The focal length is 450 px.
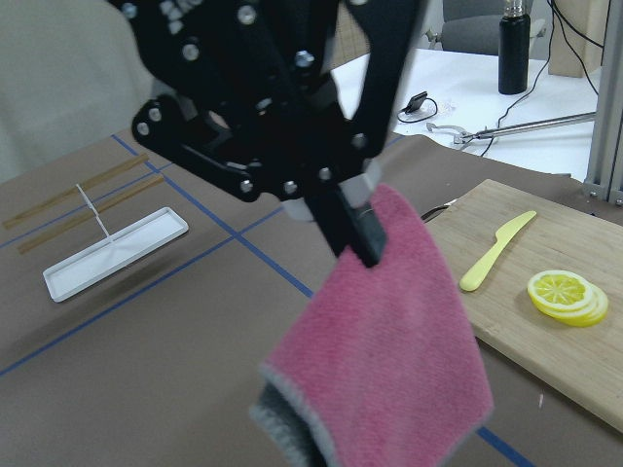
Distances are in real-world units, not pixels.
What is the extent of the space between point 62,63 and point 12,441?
1653 millimetres

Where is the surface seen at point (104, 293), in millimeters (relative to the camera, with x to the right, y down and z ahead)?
(-324, 96, 701)

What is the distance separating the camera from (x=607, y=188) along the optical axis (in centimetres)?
58.8

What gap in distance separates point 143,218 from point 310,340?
77.1 centimetres

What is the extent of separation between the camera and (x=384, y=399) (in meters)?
0.19

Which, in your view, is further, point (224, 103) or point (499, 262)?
point (499, 262)

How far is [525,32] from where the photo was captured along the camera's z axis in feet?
3.60

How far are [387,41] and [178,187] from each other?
2.804 feet

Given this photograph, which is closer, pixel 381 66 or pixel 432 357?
pixel 381 66

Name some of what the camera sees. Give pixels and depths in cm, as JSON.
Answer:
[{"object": "cloth", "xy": [389, 341], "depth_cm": 19.7}]

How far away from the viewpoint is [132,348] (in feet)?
1.93

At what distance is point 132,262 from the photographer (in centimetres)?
75.4

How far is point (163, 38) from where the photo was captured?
0.553ft

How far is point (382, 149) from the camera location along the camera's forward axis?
0.17 m

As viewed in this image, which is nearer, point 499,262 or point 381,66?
point 381,66

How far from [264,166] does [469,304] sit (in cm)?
38.1

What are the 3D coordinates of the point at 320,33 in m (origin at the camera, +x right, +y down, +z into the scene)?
(0.003, -0.071, 0.161)

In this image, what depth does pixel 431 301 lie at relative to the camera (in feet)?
0.71
